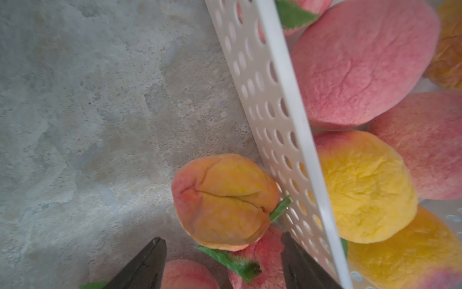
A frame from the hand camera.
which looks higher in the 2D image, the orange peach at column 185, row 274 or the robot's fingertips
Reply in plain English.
In the 2D image, the robot's fingertips appear higher than the orange peach at column 185, row 274.
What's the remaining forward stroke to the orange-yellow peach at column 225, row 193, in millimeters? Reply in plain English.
The fingertips would draw level with the orange-yellow peach at column 225, row 193 after a forward move of 10 millimeters.
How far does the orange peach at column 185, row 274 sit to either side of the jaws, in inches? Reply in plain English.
The side-to-side move that centers the gripper on the orange peach at column 185, row 274 is 1.1 inches left.
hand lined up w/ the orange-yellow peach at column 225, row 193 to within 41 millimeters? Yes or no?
Yes.
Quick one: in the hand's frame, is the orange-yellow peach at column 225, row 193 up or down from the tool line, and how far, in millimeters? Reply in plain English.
For the arm to point straight at the orange-yellow peach at column 225, row 193, its up/down shift in the tool frame is 26 millimeters up.
